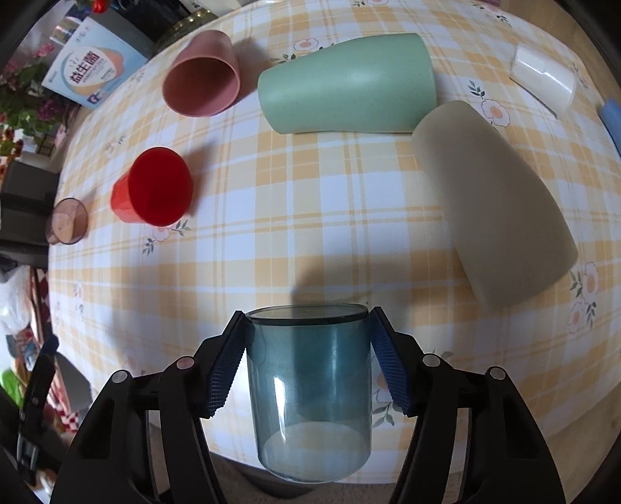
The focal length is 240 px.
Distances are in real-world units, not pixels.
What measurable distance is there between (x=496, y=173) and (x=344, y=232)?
0.10 meters

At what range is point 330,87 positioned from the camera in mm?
110

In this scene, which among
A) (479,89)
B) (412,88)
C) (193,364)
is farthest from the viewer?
(479,89)

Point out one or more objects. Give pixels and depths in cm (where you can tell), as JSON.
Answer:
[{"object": "white cup", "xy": [543, 80]}, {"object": "beige cup", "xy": [493, 202], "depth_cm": 8.3}, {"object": "clear blue cup", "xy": [311, 392]}]

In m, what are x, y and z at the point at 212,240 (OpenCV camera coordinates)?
(-0.075, -0.013, 0.180)

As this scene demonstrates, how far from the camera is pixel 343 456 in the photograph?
8.2 centimetres

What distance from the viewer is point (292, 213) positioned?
0.17m

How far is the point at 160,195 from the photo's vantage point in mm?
166

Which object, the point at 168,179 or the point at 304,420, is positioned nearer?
the point at 304,420

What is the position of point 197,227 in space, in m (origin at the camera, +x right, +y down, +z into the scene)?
(-0.091, -0.025, 0.186)

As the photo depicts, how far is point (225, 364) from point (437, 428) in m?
0.08

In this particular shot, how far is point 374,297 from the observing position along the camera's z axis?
0.15m

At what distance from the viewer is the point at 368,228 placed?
151mm

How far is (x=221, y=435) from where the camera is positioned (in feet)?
0.55

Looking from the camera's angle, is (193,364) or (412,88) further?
(412,88)

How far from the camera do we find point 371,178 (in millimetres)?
153

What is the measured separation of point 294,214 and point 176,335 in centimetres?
14.9

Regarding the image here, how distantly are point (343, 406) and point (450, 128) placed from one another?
14.4 cm
